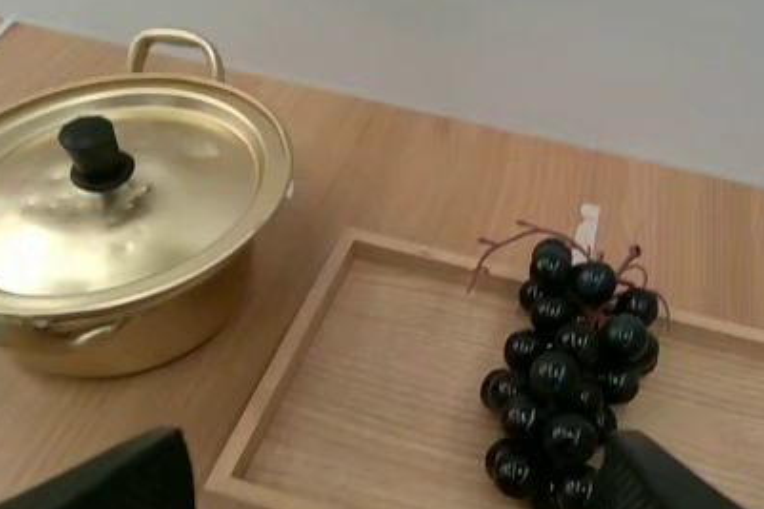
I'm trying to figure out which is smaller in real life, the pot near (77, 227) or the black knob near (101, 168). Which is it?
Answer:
The black knob.
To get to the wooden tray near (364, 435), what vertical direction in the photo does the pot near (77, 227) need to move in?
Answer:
Down.
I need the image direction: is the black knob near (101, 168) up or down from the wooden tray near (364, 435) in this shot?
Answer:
Up.
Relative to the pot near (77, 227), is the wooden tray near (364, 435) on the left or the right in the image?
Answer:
Right.
